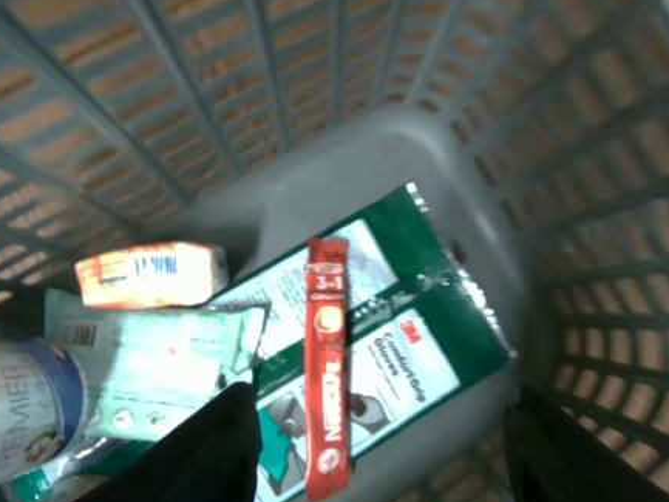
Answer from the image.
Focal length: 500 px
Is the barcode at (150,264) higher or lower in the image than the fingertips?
Higher.
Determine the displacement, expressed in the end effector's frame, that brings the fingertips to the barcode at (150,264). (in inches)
5.0 in left, then 2.6 in down, then 6.7 in forward.
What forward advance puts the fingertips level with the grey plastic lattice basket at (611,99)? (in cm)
15.5 cm.
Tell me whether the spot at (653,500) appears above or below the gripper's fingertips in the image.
Below.
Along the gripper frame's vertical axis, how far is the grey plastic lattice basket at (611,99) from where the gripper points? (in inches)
1.1 in up.
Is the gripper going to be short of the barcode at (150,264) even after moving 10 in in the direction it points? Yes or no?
No.
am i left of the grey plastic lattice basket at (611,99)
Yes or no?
Yes.
